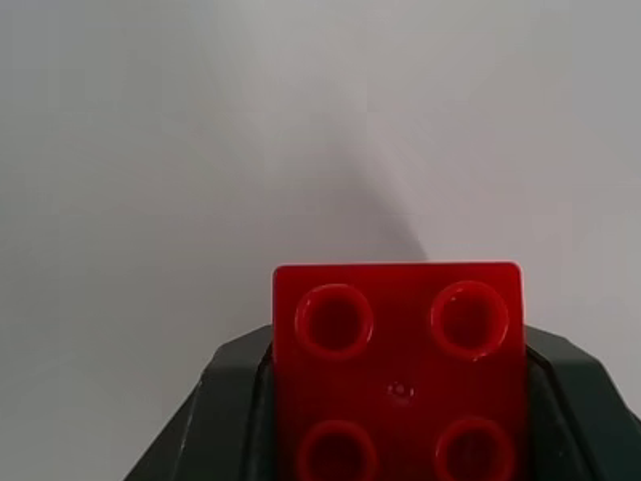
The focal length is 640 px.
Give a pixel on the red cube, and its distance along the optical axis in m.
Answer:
[401,390], 0.076 m

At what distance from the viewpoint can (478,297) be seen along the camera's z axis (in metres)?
0.077

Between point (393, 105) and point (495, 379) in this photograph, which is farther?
point (393, 105)

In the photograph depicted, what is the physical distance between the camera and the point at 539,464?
71 mm

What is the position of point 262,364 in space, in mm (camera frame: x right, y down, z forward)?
(-7, 15, 78)

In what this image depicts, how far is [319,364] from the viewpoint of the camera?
0.254 ft

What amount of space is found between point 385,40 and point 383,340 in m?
0.077

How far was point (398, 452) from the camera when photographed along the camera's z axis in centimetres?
7.4

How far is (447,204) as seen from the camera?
124 millimetres

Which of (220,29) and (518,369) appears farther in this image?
(220,29)

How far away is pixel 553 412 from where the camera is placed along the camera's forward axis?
0.066 m

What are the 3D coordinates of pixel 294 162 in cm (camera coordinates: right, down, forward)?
(-0.5, -1.5, 12.6)

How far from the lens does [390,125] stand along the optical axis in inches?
5.03

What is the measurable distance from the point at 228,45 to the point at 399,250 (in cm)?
5.5

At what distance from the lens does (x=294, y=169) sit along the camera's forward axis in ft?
0.412
